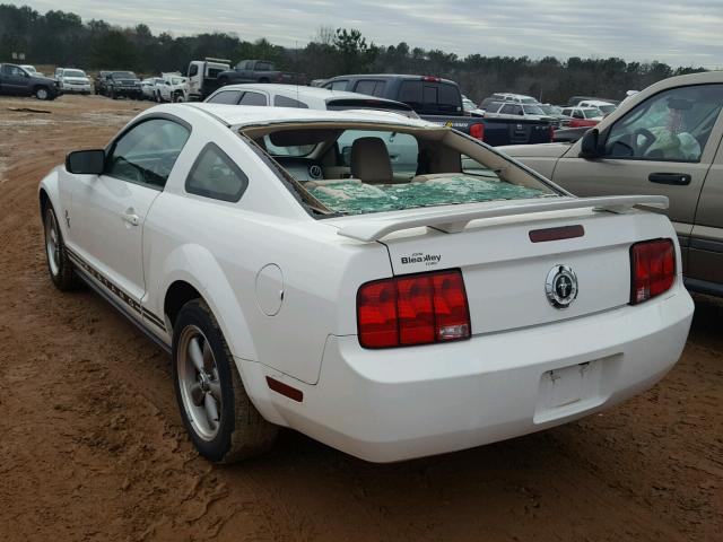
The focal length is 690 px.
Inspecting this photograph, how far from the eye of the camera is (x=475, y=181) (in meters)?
3.80

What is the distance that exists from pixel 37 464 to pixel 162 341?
839 millimetres

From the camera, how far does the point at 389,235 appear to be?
238 cm

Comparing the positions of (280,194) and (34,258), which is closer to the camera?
(280,194)

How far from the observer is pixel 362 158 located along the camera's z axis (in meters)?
3.98

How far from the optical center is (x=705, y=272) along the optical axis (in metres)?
4.69

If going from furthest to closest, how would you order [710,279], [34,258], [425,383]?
[34,258] > [710,279] > [425,383]

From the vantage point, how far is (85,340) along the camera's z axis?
4496 millimetres

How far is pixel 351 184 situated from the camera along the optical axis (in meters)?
3.52

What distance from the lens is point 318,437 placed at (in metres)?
2.49

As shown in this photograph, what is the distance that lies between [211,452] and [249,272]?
2.90 feet

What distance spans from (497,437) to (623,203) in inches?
43.3

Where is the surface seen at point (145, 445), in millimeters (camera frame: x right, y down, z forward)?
(-1013, 817, 3217)

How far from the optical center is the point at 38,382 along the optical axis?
386 cm

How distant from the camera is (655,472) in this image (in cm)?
313

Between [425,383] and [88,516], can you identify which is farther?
[88,516]

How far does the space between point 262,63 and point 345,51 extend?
14392 mm

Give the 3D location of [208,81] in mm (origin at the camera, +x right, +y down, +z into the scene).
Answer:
(-5761, -7121, 25859)

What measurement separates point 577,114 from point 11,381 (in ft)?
92.6

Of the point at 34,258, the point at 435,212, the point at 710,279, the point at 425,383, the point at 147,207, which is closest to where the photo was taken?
the point at 425,383

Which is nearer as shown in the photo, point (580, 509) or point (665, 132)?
point (580, 509)

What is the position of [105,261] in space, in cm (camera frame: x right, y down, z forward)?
(-155, -6, 416)

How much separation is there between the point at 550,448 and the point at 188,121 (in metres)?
2.47
